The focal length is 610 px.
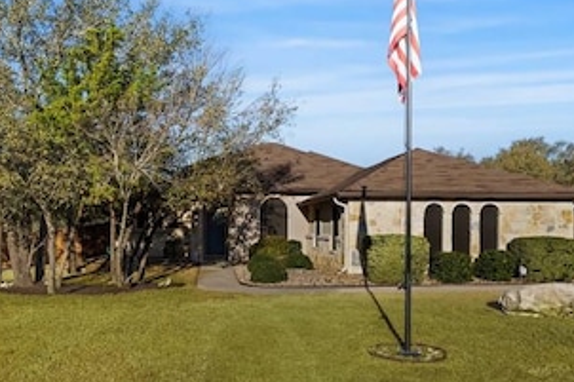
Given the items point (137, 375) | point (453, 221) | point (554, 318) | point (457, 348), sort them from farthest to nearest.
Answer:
point (453, 221)
point (554, 318)
point (457, 348)
point (137, 375)

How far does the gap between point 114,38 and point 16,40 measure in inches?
118

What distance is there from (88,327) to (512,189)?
627 inches

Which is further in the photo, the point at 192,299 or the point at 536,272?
the point at 536,272

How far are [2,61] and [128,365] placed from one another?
11.3 meters

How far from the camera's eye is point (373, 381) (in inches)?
273

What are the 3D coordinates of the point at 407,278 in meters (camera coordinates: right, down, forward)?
(1.65, 1.23, 8.64)

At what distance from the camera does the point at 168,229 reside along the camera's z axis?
2819 cm

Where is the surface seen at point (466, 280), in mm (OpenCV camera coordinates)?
(5150, 2625, 18168)

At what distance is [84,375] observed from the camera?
718 centimetres

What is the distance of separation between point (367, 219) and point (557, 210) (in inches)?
259

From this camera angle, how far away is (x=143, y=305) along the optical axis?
13.7m

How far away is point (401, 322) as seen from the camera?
36.0ft

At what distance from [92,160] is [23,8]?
4.69 metres

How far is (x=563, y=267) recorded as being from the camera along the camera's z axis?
18472 millimetres

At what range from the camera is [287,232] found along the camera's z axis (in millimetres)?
27698

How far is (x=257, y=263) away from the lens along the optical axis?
60.0 ft

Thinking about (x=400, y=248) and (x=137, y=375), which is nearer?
(x=137, y=375)

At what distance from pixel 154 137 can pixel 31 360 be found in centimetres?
910

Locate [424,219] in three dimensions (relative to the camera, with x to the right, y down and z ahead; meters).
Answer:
(4.77, 1.05, 22.01)

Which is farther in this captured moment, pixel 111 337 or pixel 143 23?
pixel 143 23

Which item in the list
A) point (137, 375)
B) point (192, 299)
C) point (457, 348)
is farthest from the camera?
point (192, 299)

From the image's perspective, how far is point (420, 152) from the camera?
24.1 meters
